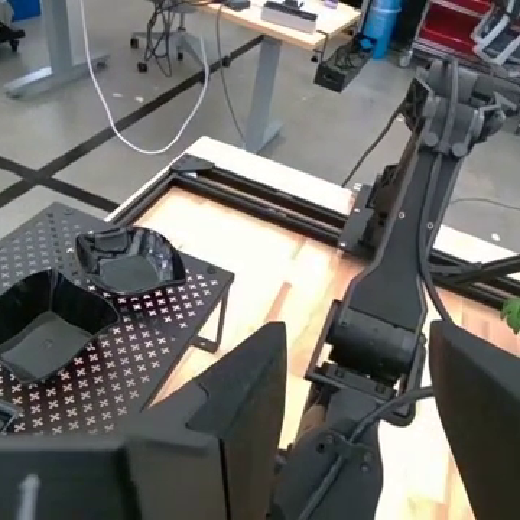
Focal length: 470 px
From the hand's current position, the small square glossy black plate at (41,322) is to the left.
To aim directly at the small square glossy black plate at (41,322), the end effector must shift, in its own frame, down.
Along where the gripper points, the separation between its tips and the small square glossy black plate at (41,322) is 25.4 cm.
